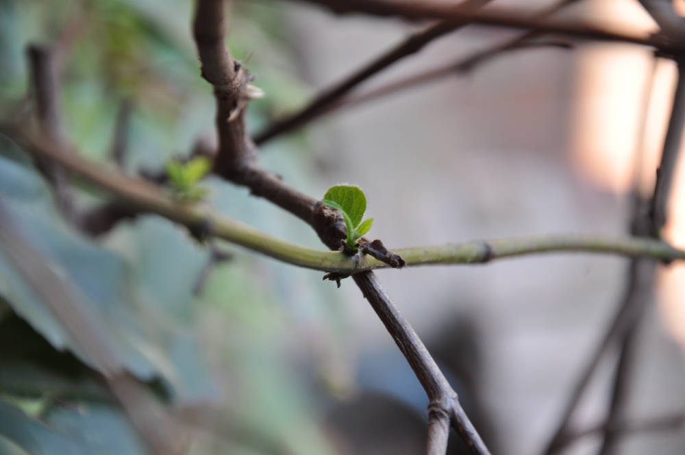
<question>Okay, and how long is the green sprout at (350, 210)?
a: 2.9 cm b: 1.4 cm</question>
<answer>b</answer>
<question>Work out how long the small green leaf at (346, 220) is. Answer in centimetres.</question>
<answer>1.2 cm</answer>
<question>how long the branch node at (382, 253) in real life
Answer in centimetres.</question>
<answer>1.0 cm</answer>
